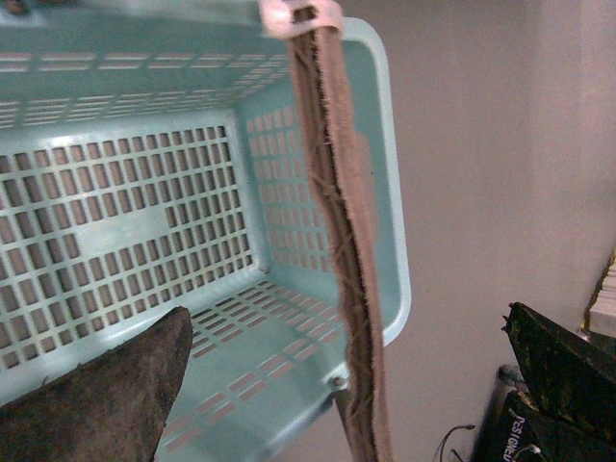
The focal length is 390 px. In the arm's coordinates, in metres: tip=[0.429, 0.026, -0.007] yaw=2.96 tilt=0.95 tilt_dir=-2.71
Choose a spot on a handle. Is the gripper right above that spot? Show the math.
Handle: pixel (337, 220)
Going straight down, the gripper lands at: (15, 243)
Error right in the image ~ 0.020 m
Error up in the image ~ 0.025 m
Image right, in the arm's axes = (cos(yaw), sin(yaw)) = (cos(2.96), sin(2.96)) = (-0.984, 0.181)
Image up, in the arm's axes = (-sin(yaw), cos(yaw)) = (-0.181, -0.984)
Move = error right * image right + error up * image up = 0.020 * (-0.984, 0.181) + 0.025 * (-0.181, -0.984) = (-0.024, -0.021) m
New position = tip + move = (0.429, 0.026) + (-0.024, -0.021) = (0.405, 0.005) m
Length of the move = sqrt((-0.024)**2 + (-0.021)**2) = 0.032 m
Lined up (within 0.02 m)? 0.032 >= 0.02, so no
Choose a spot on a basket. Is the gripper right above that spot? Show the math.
Basket: pixel (126, 230)
Going straight down, the gripper lands at: (15, 243)
Error right in the image ~ 0.086 m
Error up in the image ~ 0.011 m
Image right, in the arm's axes = (cos(yaw), sin(yaw)) = (cos(2.96), sin(2.96)) = (-0.984, 0.181)
Image up, in the arm's axes = (-sin(yaw), cos(yaw)) = (-0.181, -0.984)
Move = error right * image right + error up * image up = 0.086 * (-0.984, 0.181) + 0.011 * (-0.181, -0.984) = (-0.087, 0.005) m
New position = tip + move = (0.429, 0.026) + (-0.087, 0.005) = (0.342, 0.031) m
Length of the move = sqrt((-0.087)**2 + 0.005**2) = 0.087 m
Lined up (within 0.02 m)? 0.087 >= 0.02, so no
